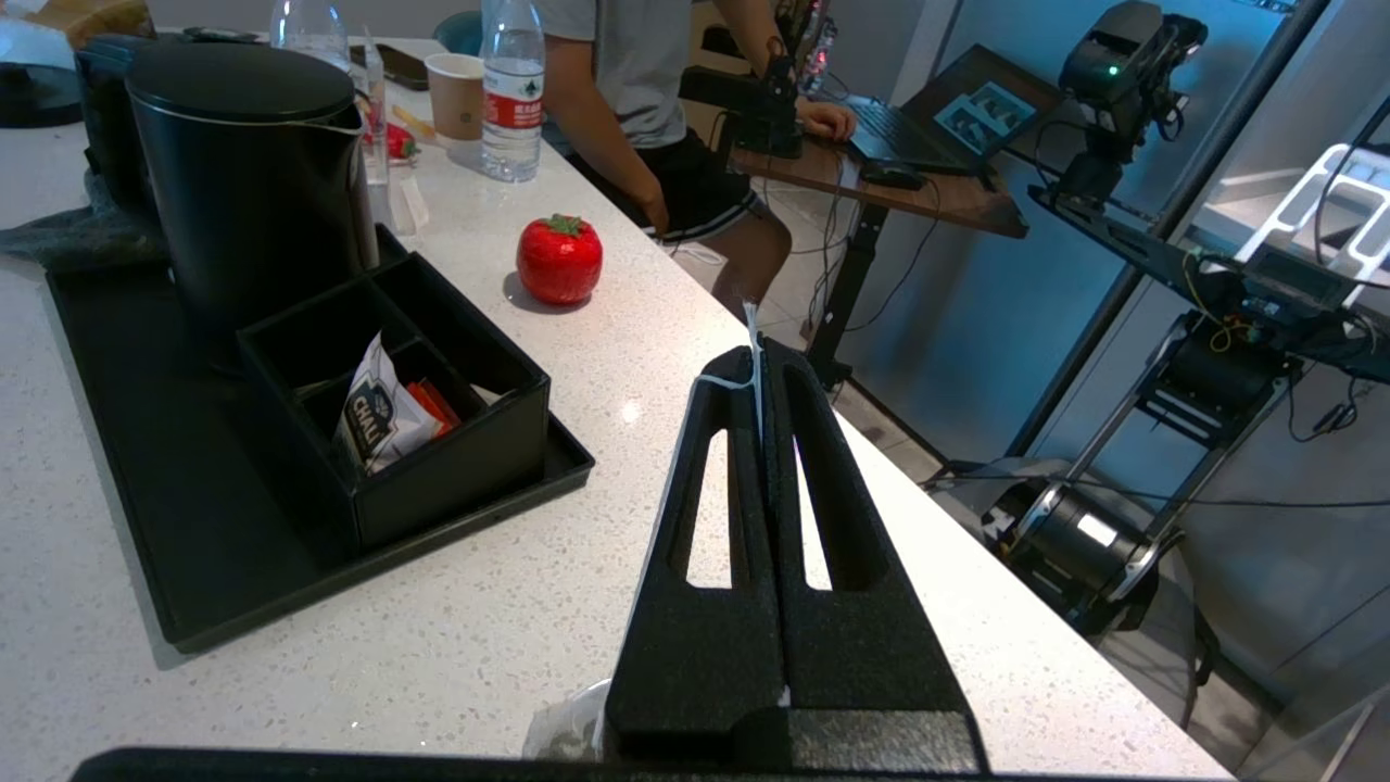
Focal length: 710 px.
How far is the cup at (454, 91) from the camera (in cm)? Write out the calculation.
Actual span ≈ 9.2 cm
Endpoints: (454, 53), (454, 138)
Span in the image = 138 - 53 = 85 px
Distance = focal length · actual span / span in the image = 710 · 9.2 / 85 = 76.8 cm
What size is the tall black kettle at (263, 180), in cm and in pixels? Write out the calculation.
Actual span ≈ 16.3 cm
Endpoints: (230, 44), (293, 303)
Span in the image = √((293 - 230)² + (303 - 44)²) = 267 px
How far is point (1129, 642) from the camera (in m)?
1.266
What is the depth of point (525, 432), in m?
0.416
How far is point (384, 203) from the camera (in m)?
0.679
